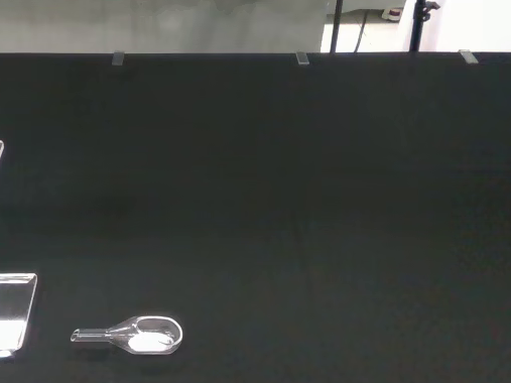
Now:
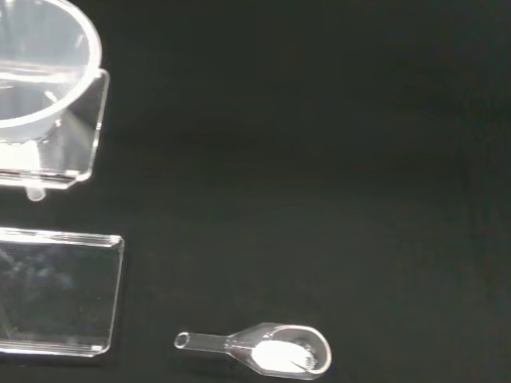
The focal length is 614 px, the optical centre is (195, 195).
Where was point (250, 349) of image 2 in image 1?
[125, 335]
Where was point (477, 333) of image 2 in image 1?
[293, 316]
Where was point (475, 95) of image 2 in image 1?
[305, 163]
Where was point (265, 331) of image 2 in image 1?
[135, 321]
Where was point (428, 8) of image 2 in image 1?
[275, 109]
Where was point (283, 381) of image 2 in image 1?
[150, 357]
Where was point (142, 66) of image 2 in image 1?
[58, 161]
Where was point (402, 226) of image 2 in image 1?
[245, 252]
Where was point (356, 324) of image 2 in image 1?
[205, 317]
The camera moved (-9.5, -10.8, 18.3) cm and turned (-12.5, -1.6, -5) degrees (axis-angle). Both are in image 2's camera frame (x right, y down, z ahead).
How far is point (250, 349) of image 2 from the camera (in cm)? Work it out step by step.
Same point in image 1: (125, 335)
Lens distortion: small
Without the rotation = (125, 335) rotated by (12.5, 1.6, 5) degrees = (138, 193)
Shift in y = 193 - 349 = -156 px
Pixels from centre = 193 - 195 = -2 px
Depth = (focal length * move down - pixels from centre * move ahead) / shift = (614 * (-10.8) - (-2) * 18.3) / (-156) = (-6631.2 - (-36.6)) / (-156) = -6594.6 / (-156) = 42.3 cm
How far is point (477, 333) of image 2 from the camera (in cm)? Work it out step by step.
Same point in image 1: (293, 316)
Lens distortion: small
Without the rotation = (293, 316) rotated by (12.5, 1.6, 5) degrees = (304, 190)
Shift in x = 304 - 477 = -173 px
Pixels from centre = 304 - 195 = 109 px
Depth = (focal length * move right - pixels from centre * move ahead) / shift = (614 * (-9.5) - 109 * 18.3) / (-173) = (-5833 - 1994.7) / (-173) = -7827.7 / (-173) = 45.2 cm
